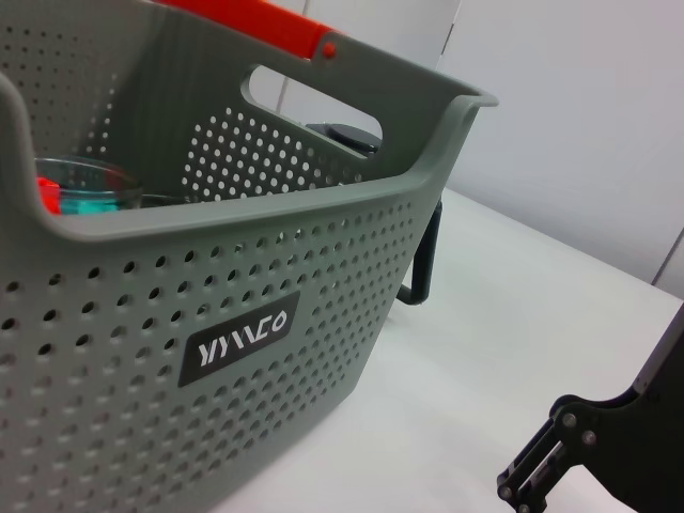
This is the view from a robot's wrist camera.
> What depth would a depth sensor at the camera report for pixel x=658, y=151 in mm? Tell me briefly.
Roughly 812 millimetres from the viewpoint.
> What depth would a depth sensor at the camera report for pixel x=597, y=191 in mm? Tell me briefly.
Roughly 857 millimetres from the viewpoint.
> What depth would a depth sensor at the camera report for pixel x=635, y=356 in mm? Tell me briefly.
Roughly 595 millimetres from the viewpoint.
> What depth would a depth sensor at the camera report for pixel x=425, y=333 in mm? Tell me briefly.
Roughly 505 millimetres from the viewpoint.
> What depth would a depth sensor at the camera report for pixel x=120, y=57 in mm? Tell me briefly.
Roughly 426 millimetres from the viewpoint.
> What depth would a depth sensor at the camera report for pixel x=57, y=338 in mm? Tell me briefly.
Roughly 165 millimetres from the viewpoint.
